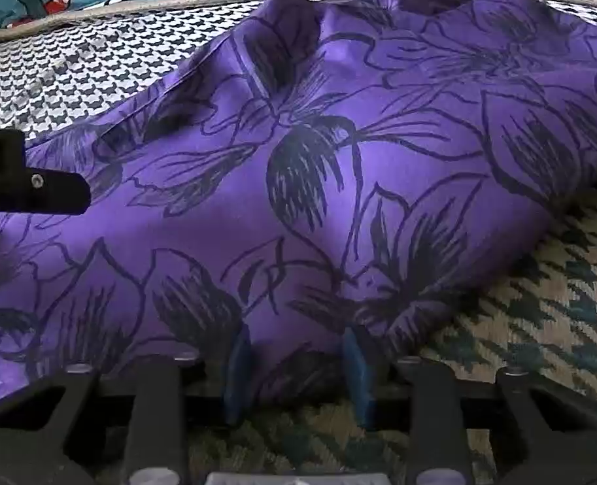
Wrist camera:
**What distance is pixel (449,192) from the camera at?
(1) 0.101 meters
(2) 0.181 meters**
2

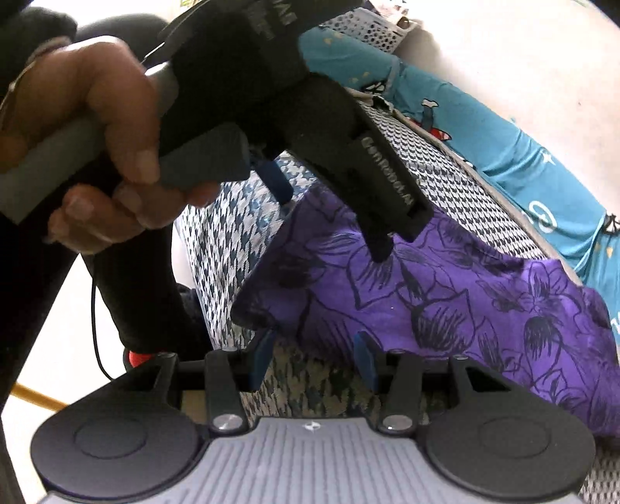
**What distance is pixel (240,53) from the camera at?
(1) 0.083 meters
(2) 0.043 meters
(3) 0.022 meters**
1

